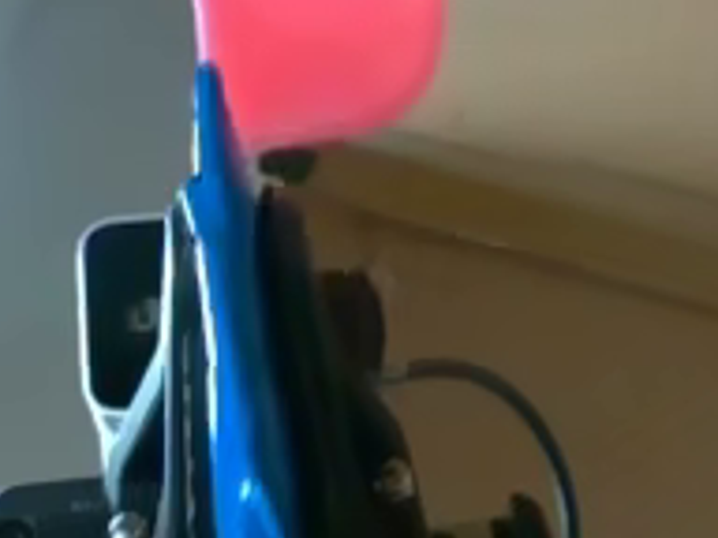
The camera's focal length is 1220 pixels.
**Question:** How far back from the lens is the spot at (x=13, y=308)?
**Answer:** 96.5 in

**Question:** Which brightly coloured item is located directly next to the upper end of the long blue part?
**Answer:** The smooth pinkish-red piece is next to the upper end of the blue part.

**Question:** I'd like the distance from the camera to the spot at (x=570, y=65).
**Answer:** 40.2 in

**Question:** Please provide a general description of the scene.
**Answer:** A close, somewhat blurry view shows a mechanical assembly with blue, black and silvery parts, and a smooth pinkish-red piece at the top. A dark cable curves out on the right. The background consists of plain grey, beige and brown areas.

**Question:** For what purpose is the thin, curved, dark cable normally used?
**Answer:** Carrying electrical power or signals

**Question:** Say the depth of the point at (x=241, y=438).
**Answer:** 5.2 in

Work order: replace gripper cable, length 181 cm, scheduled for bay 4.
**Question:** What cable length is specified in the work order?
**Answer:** 181 cm

